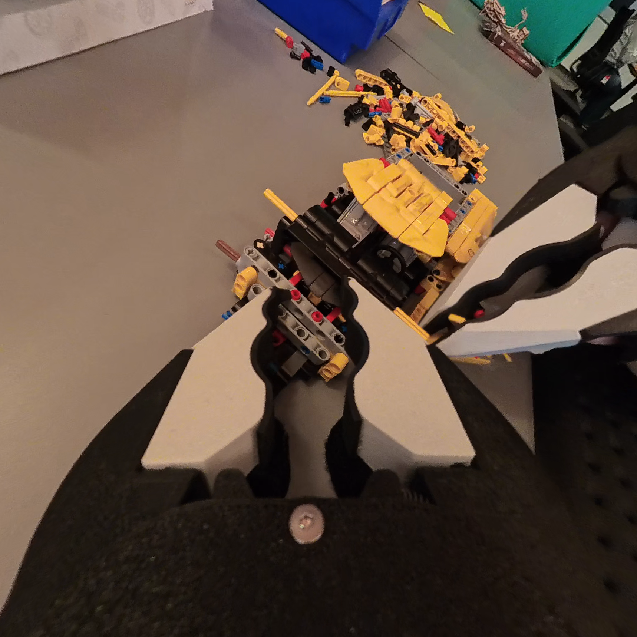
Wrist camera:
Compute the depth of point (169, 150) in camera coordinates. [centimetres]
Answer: Around 19.6 centimeters.
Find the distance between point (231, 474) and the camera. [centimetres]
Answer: Around 6.0 centimeters.
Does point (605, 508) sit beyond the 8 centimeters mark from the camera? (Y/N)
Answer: Y.
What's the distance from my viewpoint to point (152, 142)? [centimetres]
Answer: Around 19.3 centimeters.
